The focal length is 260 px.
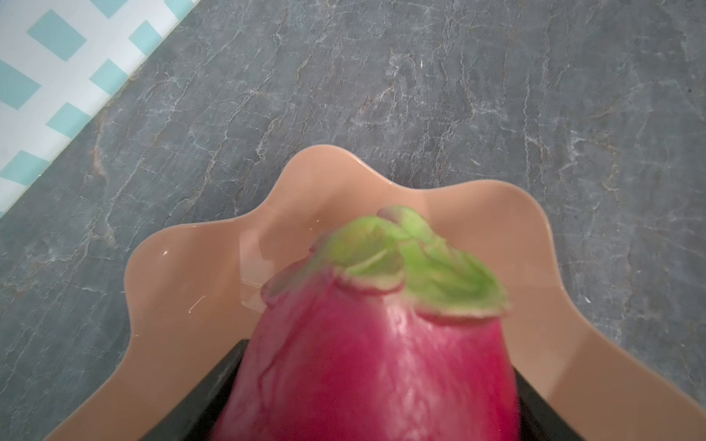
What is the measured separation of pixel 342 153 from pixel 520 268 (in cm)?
10.2

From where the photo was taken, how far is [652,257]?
0.154 metres

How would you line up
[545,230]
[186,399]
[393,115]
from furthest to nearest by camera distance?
[393,115], [545,230], [186,399]

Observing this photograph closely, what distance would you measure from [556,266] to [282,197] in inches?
5.40

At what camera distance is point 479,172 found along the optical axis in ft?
0.617

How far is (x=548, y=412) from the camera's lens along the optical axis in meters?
0.061

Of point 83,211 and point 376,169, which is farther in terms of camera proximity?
point 83,211

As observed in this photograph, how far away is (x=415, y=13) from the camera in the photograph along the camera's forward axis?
0.808 ft

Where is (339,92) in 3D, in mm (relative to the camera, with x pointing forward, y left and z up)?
(231, 12, 110)

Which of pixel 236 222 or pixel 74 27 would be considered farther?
pixel 74 27

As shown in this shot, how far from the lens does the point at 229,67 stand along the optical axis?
260mm

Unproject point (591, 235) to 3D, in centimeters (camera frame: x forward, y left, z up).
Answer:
(16.3, -15.6, -0.9)

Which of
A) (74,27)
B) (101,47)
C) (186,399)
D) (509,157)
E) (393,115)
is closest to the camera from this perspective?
(186,399)

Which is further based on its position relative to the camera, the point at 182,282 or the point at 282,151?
the point at 282,151

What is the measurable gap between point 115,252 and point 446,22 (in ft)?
1.140

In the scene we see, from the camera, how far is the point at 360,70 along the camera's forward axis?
0.770 feet

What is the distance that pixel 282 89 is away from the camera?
242 millimetres

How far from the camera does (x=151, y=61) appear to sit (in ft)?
0.915

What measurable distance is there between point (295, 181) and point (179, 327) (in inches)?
3.73

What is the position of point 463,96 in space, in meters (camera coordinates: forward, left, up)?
(0.210, -0.094, 0.098)

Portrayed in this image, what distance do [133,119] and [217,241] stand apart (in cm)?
21.1

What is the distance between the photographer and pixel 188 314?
0.142 metres
